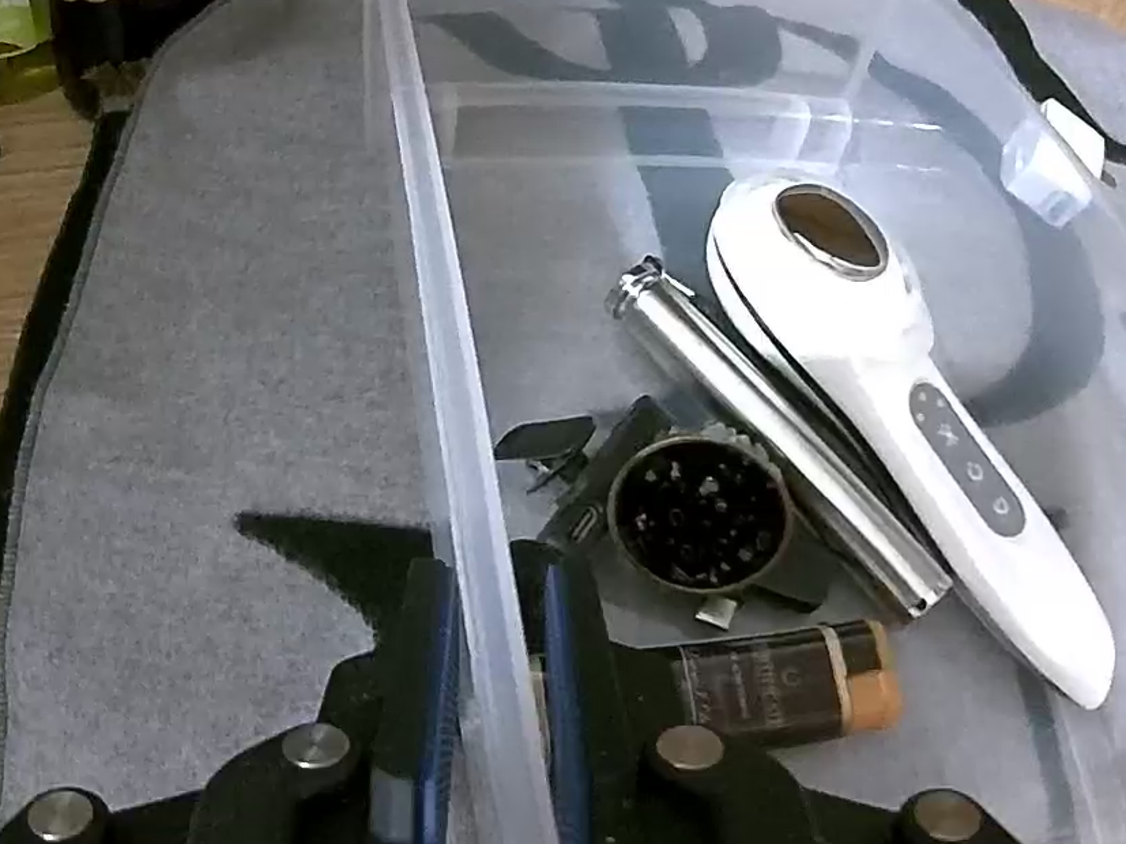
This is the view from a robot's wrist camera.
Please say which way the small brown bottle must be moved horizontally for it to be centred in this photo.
Left.

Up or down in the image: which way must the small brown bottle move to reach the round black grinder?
Up.

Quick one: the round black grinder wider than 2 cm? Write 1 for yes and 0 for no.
1

